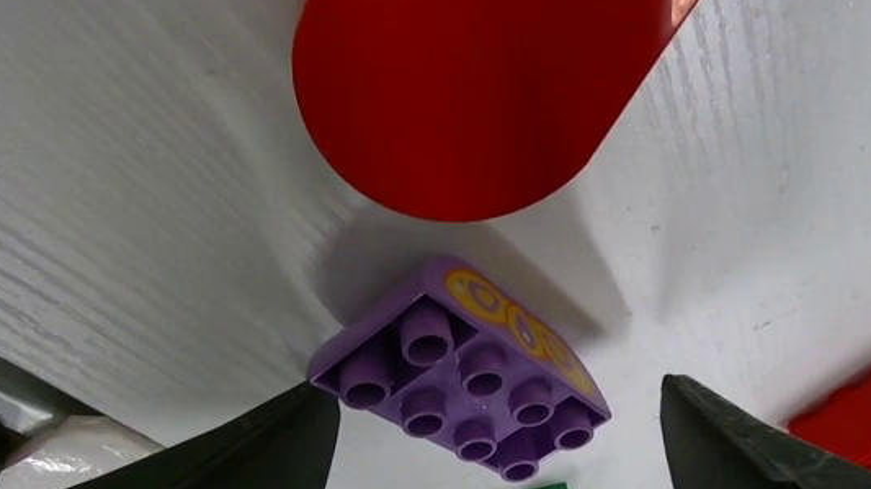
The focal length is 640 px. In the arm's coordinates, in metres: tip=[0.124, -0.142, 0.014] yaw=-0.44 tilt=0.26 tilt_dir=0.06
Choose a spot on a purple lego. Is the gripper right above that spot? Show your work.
Purple lego: at (466, 375)
Going straight down, the gripper lands at: (494, 388)
Error right in the picture ≈ -0.008 m
Error up in the picture ≈ 0.023 m
Picture right, in the arm's axes = (cos(yaw), sin(yaw)) = (cos(-0.44), sin(-0.44)) = (0.905, -0.426)
Picture up, in the arm's axes = (-sin(yaw), cos(yaw)) = (0.426, 0.905)
Move = error right × picture right + error up × picture up = -0.008 × (0.905, -0.426) + 0.023 × (0.426, 0.905) = (0.003, 0.024) m
Goal = tip + move = (0.124, -0.142) + (0.003, 0.024) = (0.127, -0.118) m
Distance to move = √(0.003² + 0.024²) = 0.024 m
Lined up (within 0.02 m)? 0.024 ≥ 0.02, so no
